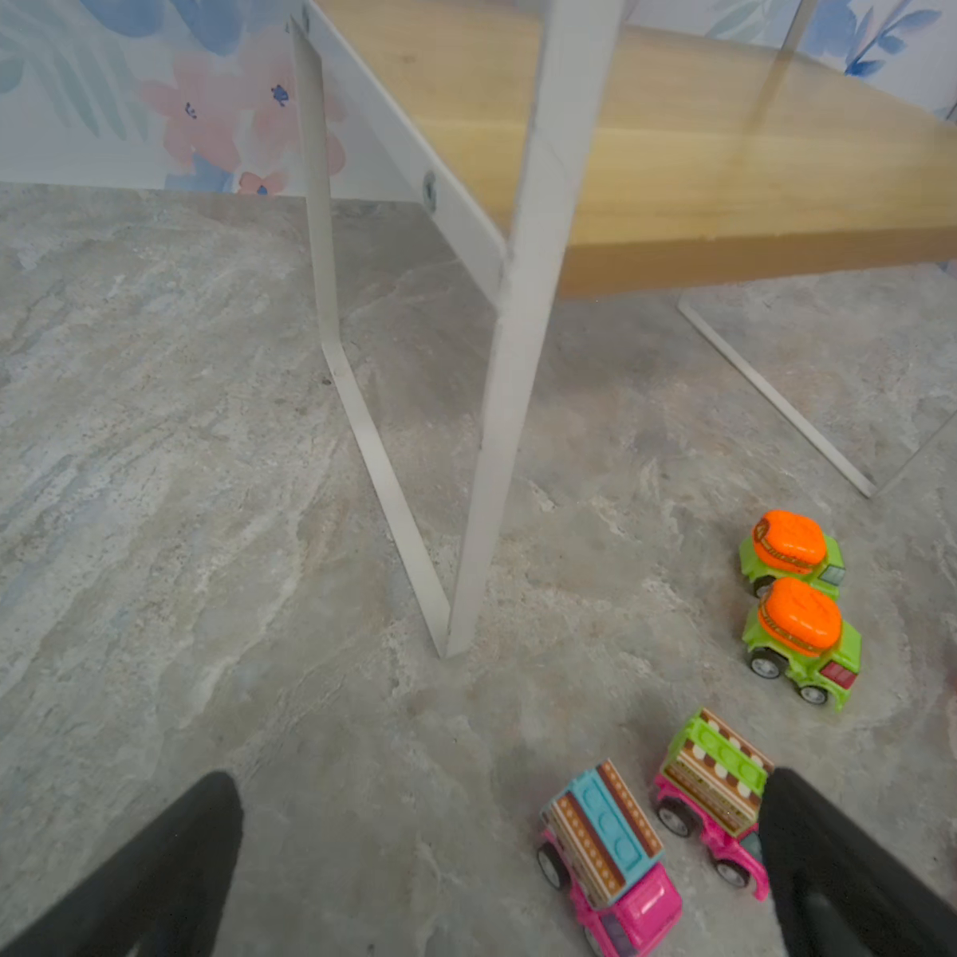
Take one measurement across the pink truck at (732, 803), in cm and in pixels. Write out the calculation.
Real size ≈ 3.5 cm
Endpoints: (703, 840), (768, 760)
Size in the image = √((768 - 703)² + (840 - 760)²) = 103 px
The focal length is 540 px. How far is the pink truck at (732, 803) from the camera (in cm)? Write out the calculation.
Distance = focal length · real size / size in the image = 540 · 3.5 / 103 = 18.3 cm
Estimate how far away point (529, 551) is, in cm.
26.3
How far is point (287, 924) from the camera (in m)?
0.16
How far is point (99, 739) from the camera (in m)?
0.18
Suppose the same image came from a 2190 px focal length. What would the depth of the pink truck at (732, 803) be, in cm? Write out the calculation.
Distance = focal length · real size / size in the image = 2190 · 3.5 / 103 = 74.4 cm
